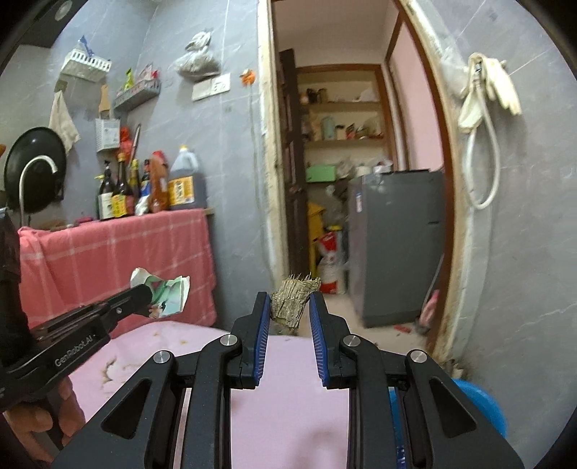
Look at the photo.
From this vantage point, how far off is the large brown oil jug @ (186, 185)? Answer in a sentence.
The large brown oil jug @ (186, 185) appears at a camera distance of 0.706 meters.
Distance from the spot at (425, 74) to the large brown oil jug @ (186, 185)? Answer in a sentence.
distance from the large brown oil jug @ (186, 185) to the spot at (425, 74) is roughly 1.112 meters
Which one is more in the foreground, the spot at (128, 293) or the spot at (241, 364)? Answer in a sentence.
Measured from the camera, the closer of the spot at (128, 293) and the spot at (241, 364) is the spot at (241, 364).
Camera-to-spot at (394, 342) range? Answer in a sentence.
In this image, the depth of the spot at (394, 342) is roughly 0.979 meters.
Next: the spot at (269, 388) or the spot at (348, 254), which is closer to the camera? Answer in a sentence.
Weighing the spot at (269, 388) against the spot at (348, 254) for camera distance, the nearer is the spot at (269, 388).
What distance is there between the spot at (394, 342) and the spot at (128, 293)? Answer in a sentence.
Taking depth into account, the spot at (394, 342) and the spot at (128, 293) are 1.196 meters apart.
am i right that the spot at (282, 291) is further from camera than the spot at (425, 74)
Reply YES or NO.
NO
